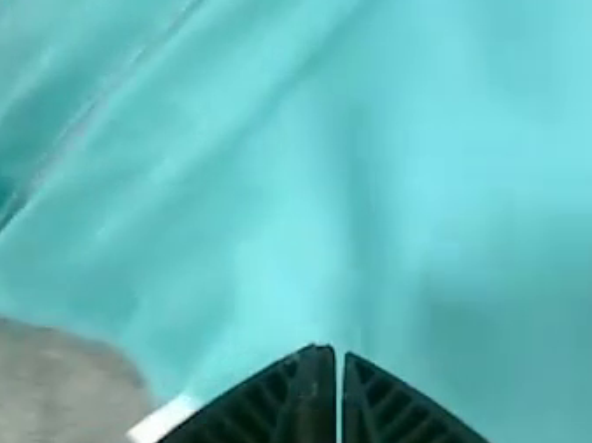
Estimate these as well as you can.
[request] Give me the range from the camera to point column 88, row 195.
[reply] ~16.3 centimetres
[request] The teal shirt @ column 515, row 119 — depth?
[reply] ~15.0 centimetres
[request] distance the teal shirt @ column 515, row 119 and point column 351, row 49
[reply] ~3.4 centimetres
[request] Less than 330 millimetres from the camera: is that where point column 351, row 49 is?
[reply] Yes
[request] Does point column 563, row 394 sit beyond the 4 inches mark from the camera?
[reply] Yes
